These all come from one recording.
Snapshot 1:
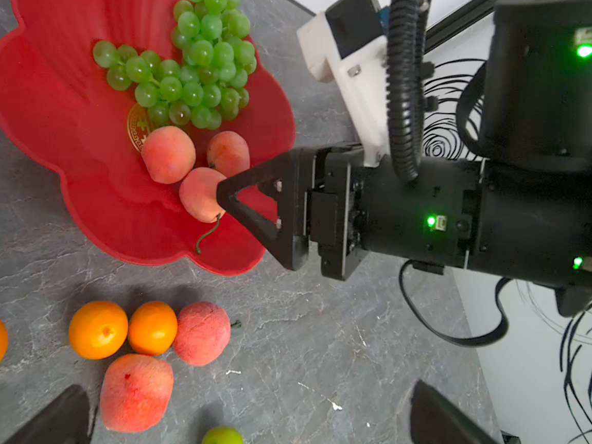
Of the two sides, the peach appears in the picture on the left.
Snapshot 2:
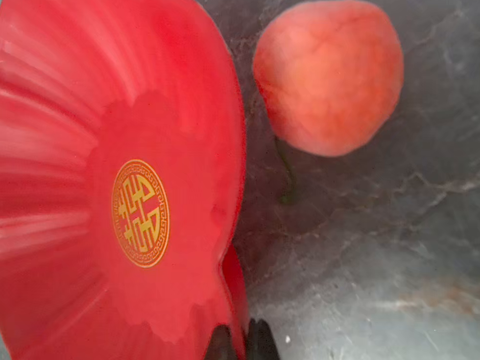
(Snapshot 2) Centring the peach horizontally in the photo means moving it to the left.
